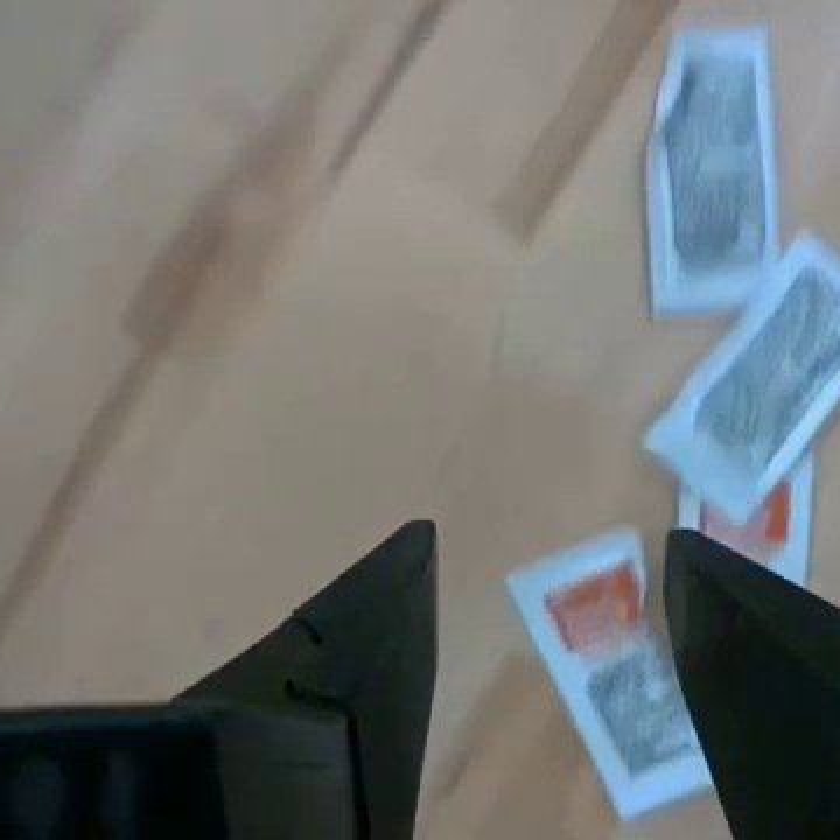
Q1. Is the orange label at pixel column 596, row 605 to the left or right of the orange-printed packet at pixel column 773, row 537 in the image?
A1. Left.

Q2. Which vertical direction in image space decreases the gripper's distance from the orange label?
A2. Down.

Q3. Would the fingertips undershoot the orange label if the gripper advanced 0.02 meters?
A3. Yes.

